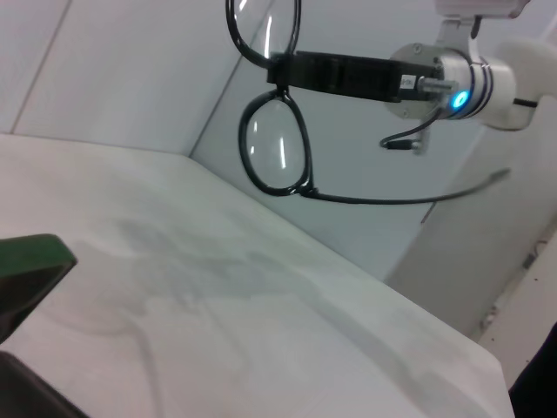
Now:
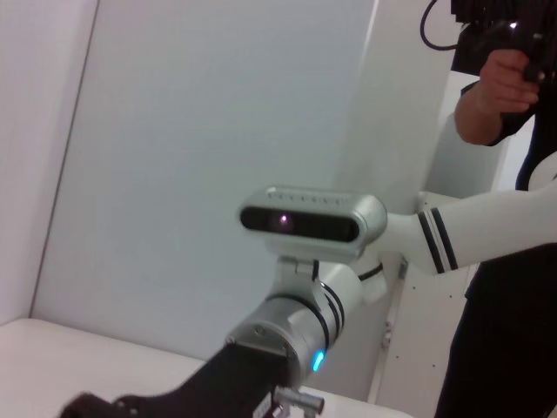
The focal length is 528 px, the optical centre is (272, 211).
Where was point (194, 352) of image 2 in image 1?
[311, 230]
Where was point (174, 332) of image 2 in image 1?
[299, 208]
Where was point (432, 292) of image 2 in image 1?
[555, 291]
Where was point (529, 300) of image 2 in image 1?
out of view
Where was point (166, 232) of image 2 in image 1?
[320, 119]
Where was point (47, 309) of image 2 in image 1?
[203, 155]
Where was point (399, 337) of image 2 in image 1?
[502, 322]
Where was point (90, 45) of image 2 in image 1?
out of view
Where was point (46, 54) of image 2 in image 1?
out of view
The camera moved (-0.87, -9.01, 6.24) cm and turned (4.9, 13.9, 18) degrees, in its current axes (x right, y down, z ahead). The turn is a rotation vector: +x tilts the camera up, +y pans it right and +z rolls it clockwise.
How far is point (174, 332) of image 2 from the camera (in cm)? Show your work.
In image 1: (299, 208)
Lens distortion: small
Without the rotation = (299, 208) rotated by (-4.9, -13.9, -18) degrees = (176, 265)
Disparity in y = 265 - 332 = -67 px
Pixels from centre = 265 - 211 = 54 px
Depth = (focal length * move down - pixels from centre * move ahead) / disparity = (528 * (-9.01) - 54 * 6.24) / (-67) = (-4757.28 - 336.96) / (-67) = -5094.24 / (-67) = 76.0 cm
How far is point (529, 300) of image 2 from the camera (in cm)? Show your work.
In image 1: out of view, so can't triangulate
Depth: about 91.7 cm
